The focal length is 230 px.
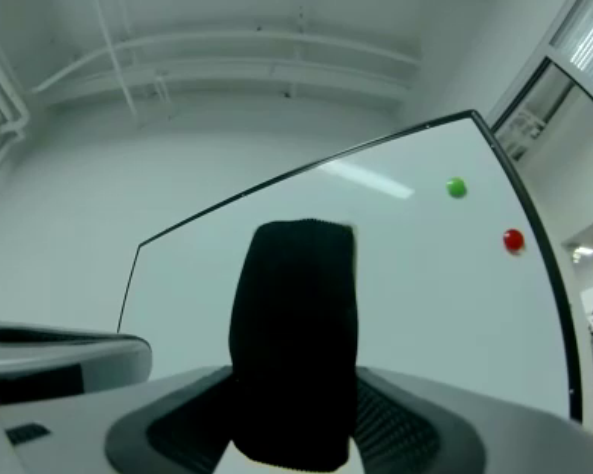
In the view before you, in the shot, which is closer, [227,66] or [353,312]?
[353,312]

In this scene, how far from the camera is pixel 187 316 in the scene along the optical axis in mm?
521

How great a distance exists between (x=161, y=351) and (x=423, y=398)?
66.6cm

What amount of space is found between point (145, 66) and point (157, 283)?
2.07 meters

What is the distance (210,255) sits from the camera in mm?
569

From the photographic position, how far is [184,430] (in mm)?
58

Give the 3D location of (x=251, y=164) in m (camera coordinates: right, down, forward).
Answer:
(-0.338, -0.548, 1.686)

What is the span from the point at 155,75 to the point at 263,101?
3.319 ft

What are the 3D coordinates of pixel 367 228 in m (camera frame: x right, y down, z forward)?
(0.118, -0.014, 0.373)

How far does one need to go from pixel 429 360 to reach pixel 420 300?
8.1 cm

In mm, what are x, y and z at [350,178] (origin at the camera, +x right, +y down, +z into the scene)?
(106, -116, 440)

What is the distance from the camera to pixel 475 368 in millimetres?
209

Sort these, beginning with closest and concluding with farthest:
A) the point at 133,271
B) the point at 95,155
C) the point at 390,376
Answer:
the point at 390,376 < the point at 133,271 < the point at 95,155

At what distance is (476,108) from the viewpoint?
117.4cm

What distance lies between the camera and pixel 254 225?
527mm

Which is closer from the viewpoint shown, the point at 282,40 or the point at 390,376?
the point at 390,376

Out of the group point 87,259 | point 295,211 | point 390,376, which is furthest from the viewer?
point 87,259

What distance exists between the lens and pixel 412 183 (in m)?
0.36

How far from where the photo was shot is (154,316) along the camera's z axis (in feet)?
1.99

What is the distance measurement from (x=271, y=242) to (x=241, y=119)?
2.15 m

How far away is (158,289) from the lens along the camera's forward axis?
65.2cm

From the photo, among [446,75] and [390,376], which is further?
[446,75]

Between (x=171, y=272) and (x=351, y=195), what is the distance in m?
0.57
